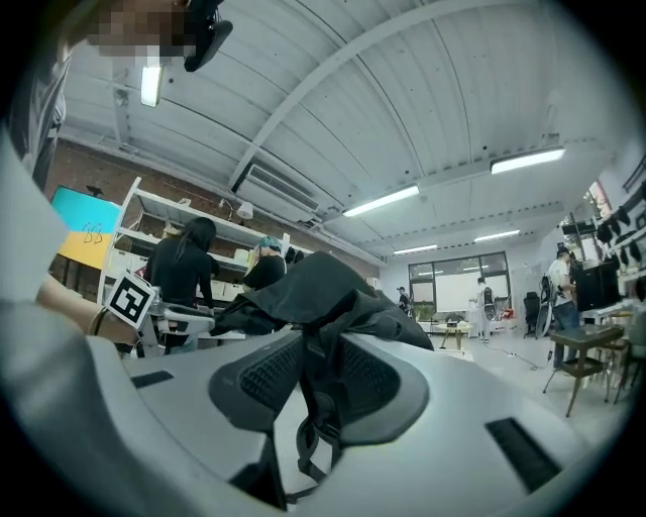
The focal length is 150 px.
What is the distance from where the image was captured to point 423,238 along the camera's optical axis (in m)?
3.621

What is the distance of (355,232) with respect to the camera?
4.217 metres

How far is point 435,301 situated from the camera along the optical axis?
464.5 cm

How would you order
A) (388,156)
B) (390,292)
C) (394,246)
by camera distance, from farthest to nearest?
1. (390,292)
2. (394,246)
3. (388,156)

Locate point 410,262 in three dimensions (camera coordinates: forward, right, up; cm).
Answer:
(543.9, 342.8, -21.3)

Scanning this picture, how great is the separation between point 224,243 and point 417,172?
3.180 meters

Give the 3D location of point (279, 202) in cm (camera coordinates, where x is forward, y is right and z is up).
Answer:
(245.4, -72.5, 91.7)

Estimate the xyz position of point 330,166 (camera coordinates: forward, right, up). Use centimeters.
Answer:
(203.5, 12.6, 132.0)

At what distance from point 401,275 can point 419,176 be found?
4373mm

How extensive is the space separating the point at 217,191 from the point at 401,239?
4.443 m

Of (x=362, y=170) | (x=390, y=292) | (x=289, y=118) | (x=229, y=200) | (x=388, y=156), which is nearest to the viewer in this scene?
(x=289, y=118)

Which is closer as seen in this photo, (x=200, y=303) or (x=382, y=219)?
(x=200, y=303)

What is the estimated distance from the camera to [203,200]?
2005mm

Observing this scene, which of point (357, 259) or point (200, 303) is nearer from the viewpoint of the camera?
point (200, 303)

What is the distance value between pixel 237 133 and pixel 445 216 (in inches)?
164.46

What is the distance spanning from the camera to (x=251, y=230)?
1.891 meters

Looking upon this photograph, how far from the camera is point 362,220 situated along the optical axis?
11.555ft

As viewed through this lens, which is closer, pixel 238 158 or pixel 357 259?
pixel 238 158

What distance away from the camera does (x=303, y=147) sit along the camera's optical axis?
175.3cm

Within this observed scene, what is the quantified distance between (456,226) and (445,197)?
132.9 cm

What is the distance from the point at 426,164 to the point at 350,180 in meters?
1.165

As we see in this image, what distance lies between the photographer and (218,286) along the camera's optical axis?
1532 millimetres

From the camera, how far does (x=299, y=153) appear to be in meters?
1.852
